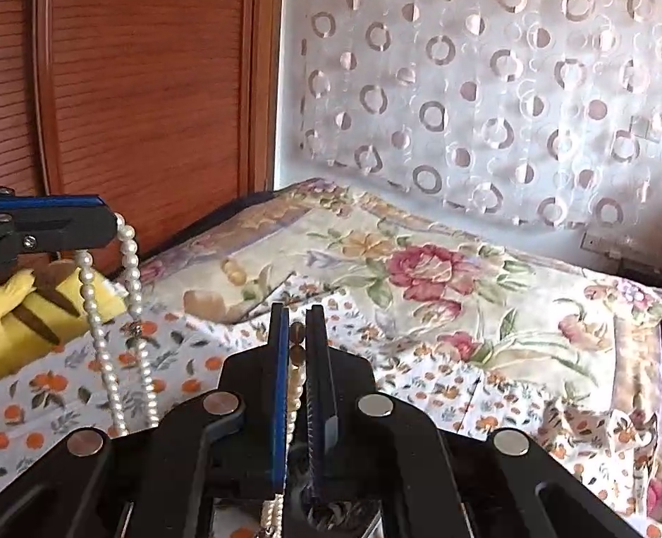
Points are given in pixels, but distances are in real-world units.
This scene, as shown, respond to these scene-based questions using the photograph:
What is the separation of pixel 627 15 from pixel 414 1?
1021 mm

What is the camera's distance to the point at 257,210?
52.68 inches

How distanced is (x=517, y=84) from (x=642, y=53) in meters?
0.636

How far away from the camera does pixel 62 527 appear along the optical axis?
1.90 inches

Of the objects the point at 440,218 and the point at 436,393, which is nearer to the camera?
the point at 436,393

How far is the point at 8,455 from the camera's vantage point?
0.305 meters

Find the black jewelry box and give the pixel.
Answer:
(334, 529)

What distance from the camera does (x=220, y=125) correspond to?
125.4cm

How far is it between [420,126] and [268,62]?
88.2cm

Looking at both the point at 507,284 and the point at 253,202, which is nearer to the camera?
the point at 507,284

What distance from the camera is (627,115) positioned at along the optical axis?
151.4 centimetres

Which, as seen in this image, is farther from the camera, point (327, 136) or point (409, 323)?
point (327, 136)

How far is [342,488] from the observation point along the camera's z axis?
0.074 meters

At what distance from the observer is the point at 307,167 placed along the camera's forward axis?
2.422 meters

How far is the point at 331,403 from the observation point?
0.085 meters

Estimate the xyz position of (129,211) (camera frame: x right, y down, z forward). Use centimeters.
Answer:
(-53.0, -14.1, 105.1)

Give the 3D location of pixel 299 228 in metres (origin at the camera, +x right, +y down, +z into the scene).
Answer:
(-0.094, -0.121, 1.284)

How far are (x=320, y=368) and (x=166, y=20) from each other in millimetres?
1128

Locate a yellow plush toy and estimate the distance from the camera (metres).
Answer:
[2,334], 0.513 metres
